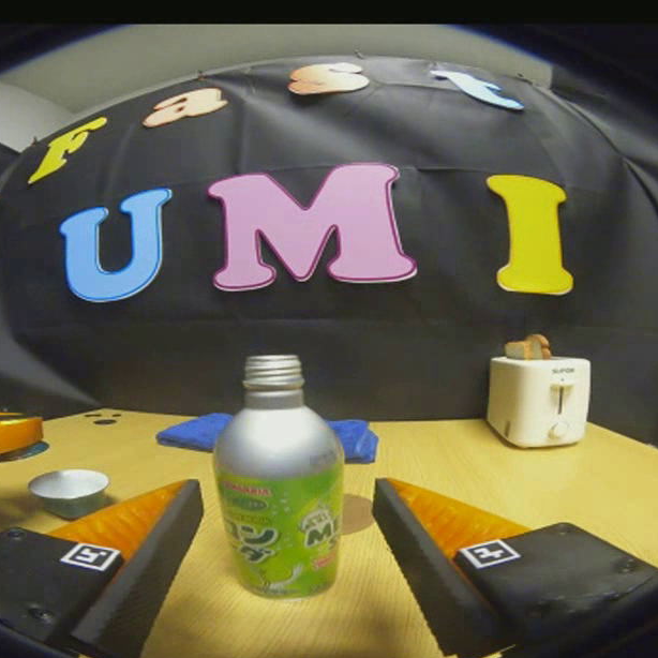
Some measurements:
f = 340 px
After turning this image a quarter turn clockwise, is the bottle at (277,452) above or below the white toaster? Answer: above
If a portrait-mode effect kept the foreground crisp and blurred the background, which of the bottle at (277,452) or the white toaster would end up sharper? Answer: the bottle
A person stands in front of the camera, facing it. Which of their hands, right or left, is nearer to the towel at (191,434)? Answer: right
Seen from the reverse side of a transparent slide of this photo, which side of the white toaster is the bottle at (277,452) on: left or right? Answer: right
